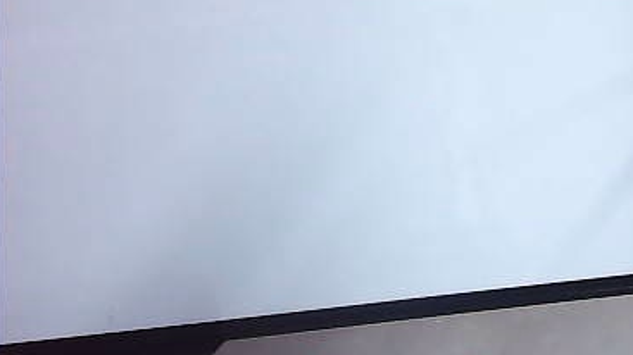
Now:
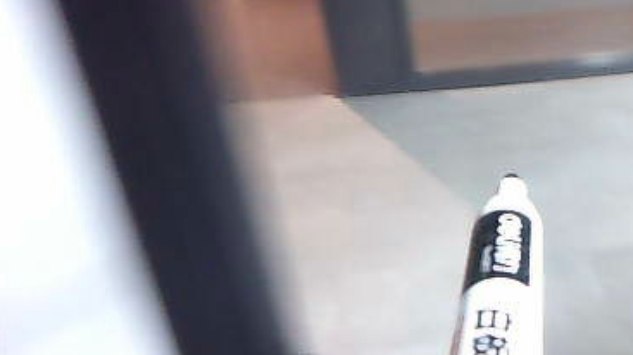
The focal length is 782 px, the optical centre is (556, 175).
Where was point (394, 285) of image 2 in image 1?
hidden
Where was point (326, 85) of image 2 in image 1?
hidden
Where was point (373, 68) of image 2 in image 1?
hidden
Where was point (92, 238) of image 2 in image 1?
out of view
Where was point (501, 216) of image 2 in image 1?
out of view
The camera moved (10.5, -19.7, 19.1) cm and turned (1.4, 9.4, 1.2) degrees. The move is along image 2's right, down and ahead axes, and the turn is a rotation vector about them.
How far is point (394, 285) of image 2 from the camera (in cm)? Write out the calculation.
Match in image 1: hidden, so can't triangulate
Depth ≈ 174.7 cm
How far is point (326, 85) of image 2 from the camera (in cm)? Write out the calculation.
Match in image 1: hidden, so can't triangulate
Depth ≈ 280.2 cm
